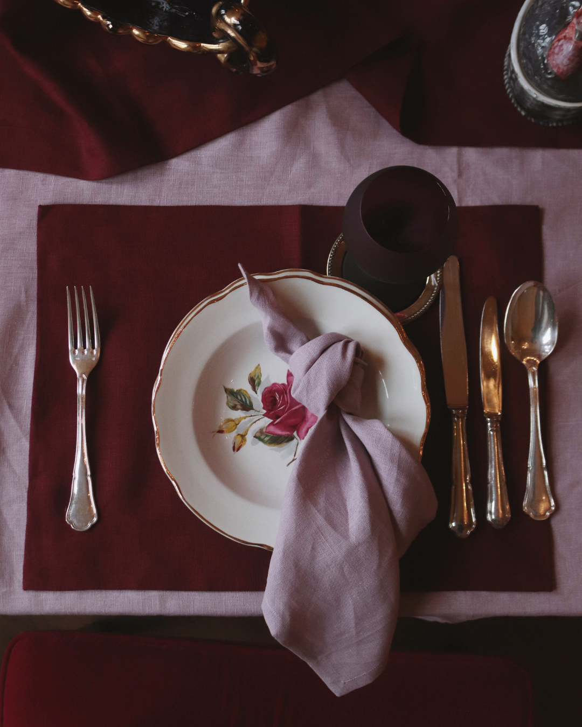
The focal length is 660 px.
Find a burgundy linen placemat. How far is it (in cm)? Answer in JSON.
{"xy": [143, 325], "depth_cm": 59.6}
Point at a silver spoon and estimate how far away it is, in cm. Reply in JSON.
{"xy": [533, 350], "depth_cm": 58.3}
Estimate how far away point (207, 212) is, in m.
0.612
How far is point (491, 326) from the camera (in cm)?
58.8
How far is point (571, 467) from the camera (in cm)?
58.3
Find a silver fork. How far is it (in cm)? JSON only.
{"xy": [83, 369], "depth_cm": 58.7}
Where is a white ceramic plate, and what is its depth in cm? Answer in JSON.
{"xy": [230, 365], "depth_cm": 56.9}
